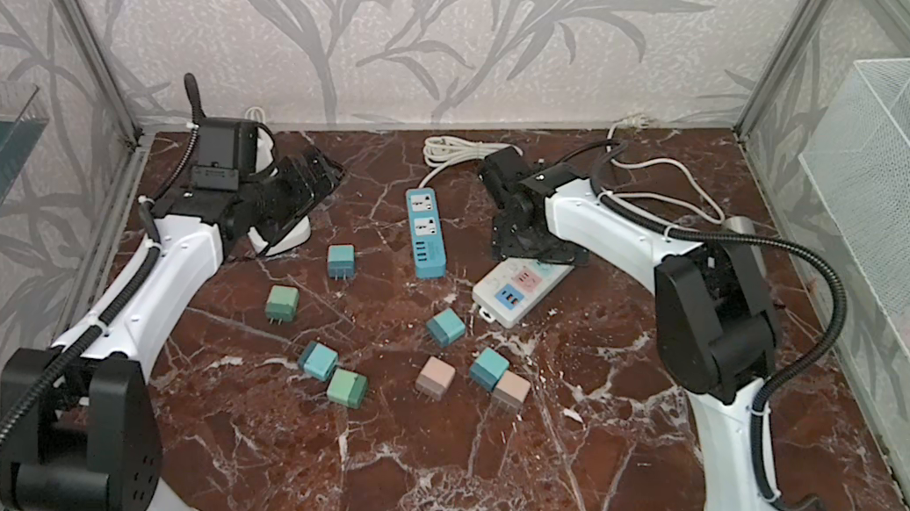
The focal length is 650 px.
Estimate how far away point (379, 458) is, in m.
0.86
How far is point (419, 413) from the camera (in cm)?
89.7
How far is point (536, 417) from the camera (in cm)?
89.4
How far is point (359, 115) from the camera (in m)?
1.27
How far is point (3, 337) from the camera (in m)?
0.91
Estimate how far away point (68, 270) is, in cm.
107.8
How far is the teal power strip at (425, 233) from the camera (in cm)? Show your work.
Actual size ≈ 16.7 cm
Edges: (418, 186), (432, 280)
Size in the image = √((432 - 418)² + (280 - 186)²) = 95 px
Depth = focal length × actual size / size in the image = 650 × 16.7 / 95 = 114.3 cm
